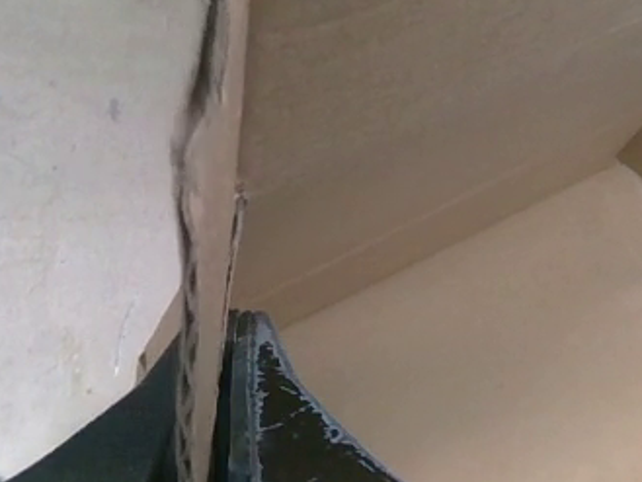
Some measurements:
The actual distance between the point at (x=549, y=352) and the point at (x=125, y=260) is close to 19.1 centimeters.
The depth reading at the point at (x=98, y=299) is 33.8 centimeters.
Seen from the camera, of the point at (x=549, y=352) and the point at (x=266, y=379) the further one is the point at (x=549, y=352).
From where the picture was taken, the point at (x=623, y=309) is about 40.4 centimeters away.
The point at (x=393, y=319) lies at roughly 36.0 centimeters from the camera.
